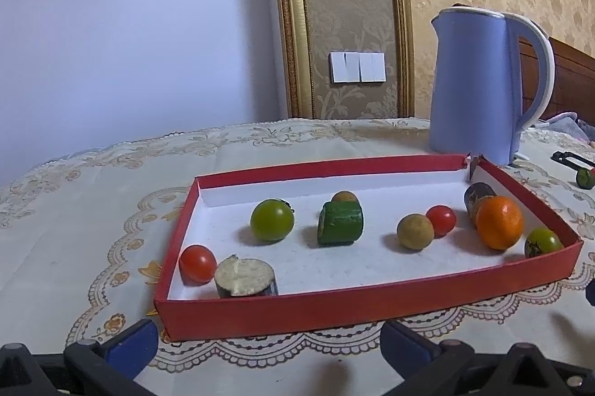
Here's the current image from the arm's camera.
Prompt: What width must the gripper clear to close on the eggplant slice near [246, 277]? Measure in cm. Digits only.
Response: 3.4

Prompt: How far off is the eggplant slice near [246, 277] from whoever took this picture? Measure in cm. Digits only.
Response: 19.3

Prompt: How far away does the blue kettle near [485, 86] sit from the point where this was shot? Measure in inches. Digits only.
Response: 14.0

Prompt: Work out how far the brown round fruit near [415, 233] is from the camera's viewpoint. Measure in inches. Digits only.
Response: 9.4

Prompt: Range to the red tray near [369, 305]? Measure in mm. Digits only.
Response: 181

